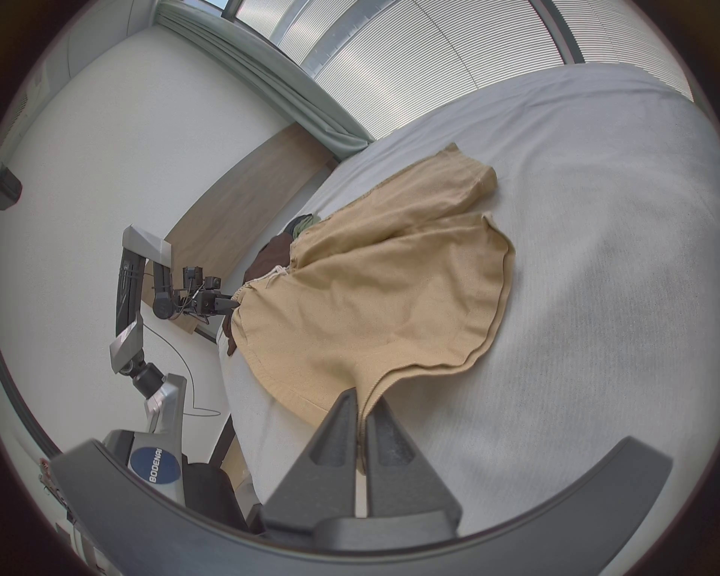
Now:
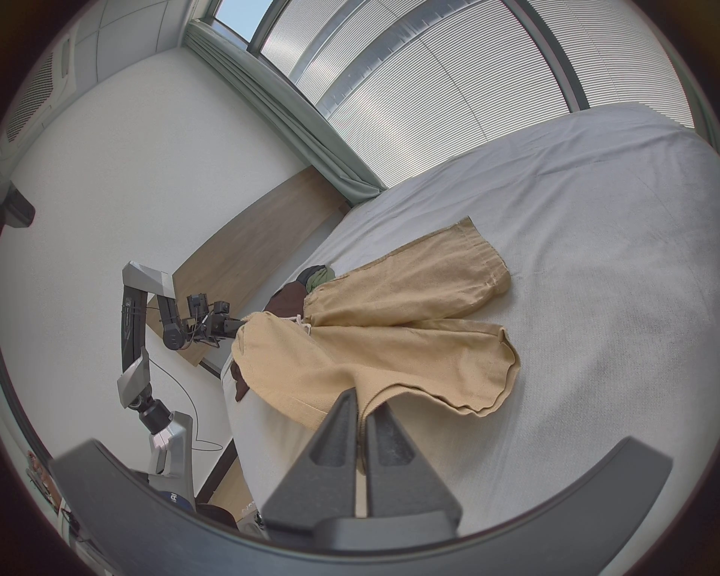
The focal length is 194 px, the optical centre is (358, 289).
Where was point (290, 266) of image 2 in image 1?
[278, 223]
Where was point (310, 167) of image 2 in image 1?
[294, 123]
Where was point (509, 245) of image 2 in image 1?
[495, 158]
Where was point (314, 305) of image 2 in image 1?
[299, 247]
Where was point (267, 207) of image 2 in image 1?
[251, 167]
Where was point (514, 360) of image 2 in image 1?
[507, 247]
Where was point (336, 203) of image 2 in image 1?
[323, 159]
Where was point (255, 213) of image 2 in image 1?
[239, 174]
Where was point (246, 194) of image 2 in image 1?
[229, 156]
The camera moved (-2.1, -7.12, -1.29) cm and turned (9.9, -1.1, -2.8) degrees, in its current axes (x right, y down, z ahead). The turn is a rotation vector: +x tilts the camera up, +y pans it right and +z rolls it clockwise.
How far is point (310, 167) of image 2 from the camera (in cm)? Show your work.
In image 1: (294, 123)
Lens distortion: too large to triangulate
Depth ≈ 130.8 cm
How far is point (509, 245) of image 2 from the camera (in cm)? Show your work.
In image 1: (495, 158)
Lens distortion: too large to triangulate
Depth ≈ 24.4 cm
